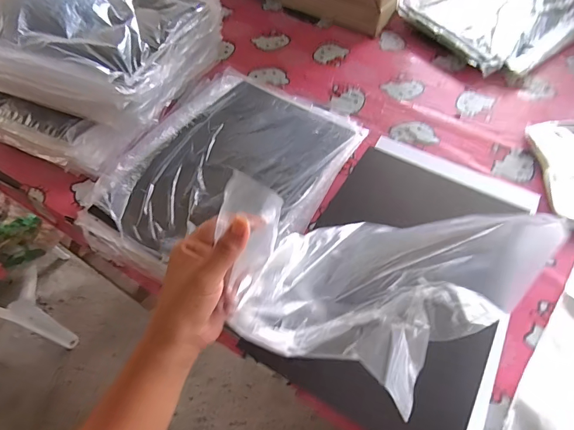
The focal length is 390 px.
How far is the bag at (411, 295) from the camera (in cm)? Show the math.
Endpoints: (222, 197), (562, 243)
True size ≈ 30.4 cm
Apparent size = √((562 - 222)² + (243 - 197)²) = 343 px
Distance = focal length · true size / apparent size = 390 · 30.4 / 343 = 34.6 cm
